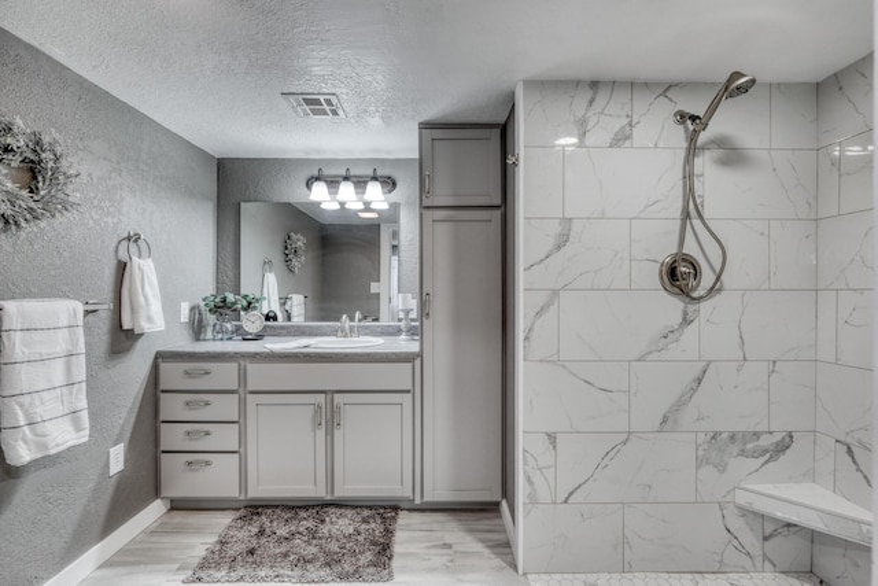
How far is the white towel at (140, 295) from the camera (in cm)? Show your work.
Opposite edges: (135, 256), (144, 333)
Real size ≈ 37.7 cm
Apparent size = √((144 − 135)² + (333 − 256)²) = 78 px
Focal length ≈ 500 px
Distance from the camera = focal length × real size / apparent size = 500 × 37.7 / 78 = 241.7 cm
